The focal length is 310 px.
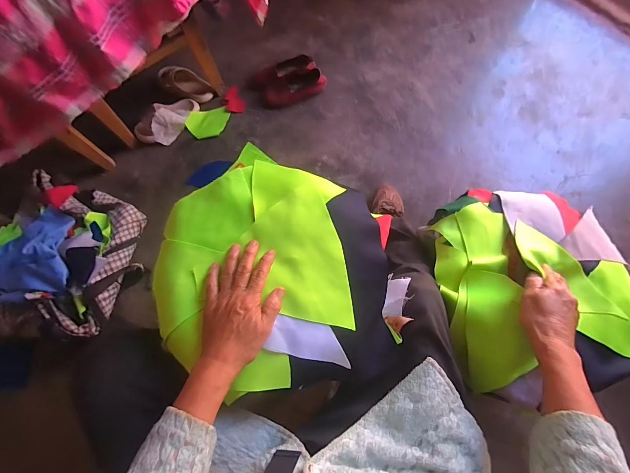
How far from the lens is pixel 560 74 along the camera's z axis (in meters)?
1.07

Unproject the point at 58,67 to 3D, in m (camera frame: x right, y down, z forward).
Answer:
(-0.536, -0.353, 0.640)

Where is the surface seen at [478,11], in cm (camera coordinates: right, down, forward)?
(62.7, -86.1, 117.4)

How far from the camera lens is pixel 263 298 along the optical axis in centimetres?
41.3

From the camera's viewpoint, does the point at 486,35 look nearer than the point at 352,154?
No

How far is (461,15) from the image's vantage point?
3.830 feet

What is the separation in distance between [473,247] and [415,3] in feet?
3.66

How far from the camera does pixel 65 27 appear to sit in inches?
23.35

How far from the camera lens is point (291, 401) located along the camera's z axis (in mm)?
765

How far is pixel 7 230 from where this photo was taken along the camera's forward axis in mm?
895

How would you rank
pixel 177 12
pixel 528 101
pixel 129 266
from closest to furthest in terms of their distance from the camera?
pixel 177 12, pixel 129 266, pixel 528 101

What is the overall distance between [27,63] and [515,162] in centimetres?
127.3

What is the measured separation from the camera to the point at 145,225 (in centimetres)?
95.4

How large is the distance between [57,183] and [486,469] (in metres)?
1.20

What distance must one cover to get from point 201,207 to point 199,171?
2.091ft

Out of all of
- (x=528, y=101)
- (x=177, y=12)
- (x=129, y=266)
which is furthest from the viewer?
(x=528, y=101)

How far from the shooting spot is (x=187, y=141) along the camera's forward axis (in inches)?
40.97

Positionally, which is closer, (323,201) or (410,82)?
(323,201)

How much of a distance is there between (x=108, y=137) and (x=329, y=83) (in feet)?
2.46

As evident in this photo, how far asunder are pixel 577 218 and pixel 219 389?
65.9cm

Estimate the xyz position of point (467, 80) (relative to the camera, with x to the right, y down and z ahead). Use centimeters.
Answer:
(54.9, -55.9, 110.1)

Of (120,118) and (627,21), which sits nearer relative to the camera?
(120,118)

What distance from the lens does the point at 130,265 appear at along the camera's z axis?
909mm
